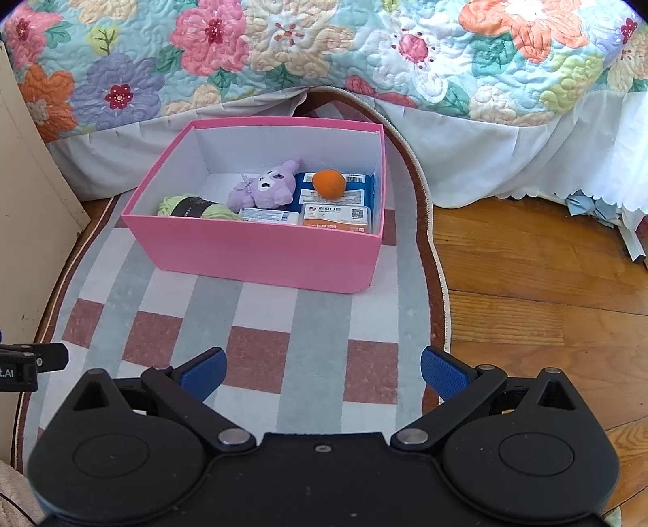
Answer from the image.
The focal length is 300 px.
Point to the white bed skirt.
(x=486, y=162)
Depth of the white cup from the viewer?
can't see any white cup
How far would I have to move to get from pixel (x=325, y=217) to the green yarn skein seen at (x=190, y=208) in a straight line?
164 mm
Could you estimate how far the flowered quilt seen at (x=324, y=49) is from the camera?
293 mm
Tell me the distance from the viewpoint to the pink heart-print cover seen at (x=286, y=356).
no pink heart-print cover in view
At which pixel can you see the orange ball, and how far away, in millimetres?
(x=329, y=183), 384 mm
Check: pixel (x=534, y=389) nearer than 100 mm to camera? Yes or no?
yes
